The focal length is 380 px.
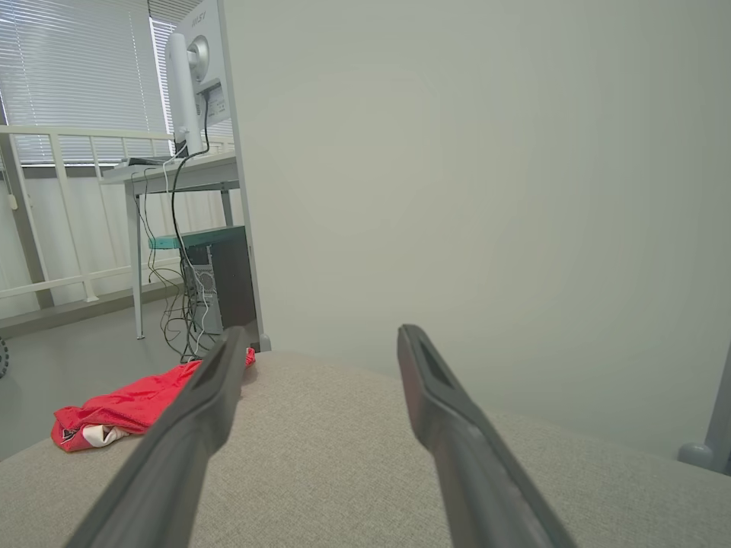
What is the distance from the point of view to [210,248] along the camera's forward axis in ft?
4.405

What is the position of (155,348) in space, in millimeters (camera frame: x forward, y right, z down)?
(1661, -987, 353)

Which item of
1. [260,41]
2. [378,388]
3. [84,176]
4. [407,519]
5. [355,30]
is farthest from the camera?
[84,176]

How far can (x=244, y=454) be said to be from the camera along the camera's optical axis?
1.207ft

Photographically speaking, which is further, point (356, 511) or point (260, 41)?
point (260, 41)

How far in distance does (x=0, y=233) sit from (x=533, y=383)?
7.513 ft

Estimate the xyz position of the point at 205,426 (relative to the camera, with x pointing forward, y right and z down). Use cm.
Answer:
(7.2, -3.2, 3.1)

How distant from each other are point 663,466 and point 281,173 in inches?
33.71

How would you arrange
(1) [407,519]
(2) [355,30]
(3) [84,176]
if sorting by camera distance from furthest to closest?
(3) [84,176]
(2) [355,30]
(1) [407,519]

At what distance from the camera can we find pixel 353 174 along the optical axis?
818mm

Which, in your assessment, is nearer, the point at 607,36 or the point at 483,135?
the point at 607,36

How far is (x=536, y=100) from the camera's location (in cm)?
61.6

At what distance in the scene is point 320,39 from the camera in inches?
30.83

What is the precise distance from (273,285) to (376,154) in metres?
0.453

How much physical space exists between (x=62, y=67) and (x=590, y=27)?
2.293 meters

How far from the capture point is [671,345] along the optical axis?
1.919ft

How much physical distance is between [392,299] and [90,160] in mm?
1957

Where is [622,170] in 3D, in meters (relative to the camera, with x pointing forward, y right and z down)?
(0.579, 0.365, -0.149)

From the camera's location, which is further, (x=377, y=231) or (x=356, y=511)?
(x=377, y=231)

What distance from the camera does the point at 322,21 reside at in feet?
2.528

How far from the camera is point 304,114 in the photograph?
85.0 centimetres

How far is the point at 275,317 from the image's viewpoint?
1.043 m

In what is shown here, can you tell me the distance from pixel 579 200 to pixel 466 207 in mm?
173
